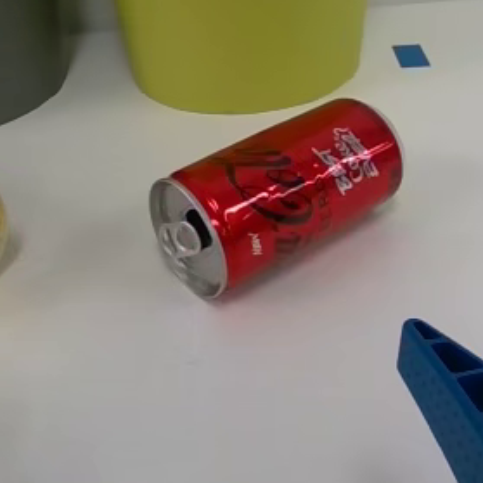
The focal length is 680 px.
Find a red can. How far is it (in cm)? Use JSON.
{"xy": [225, 220], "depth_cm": 25.4}
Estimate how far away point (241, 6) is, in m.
0.381
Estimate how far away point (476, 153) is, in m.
0.351
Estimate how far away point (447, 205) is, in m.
0.317
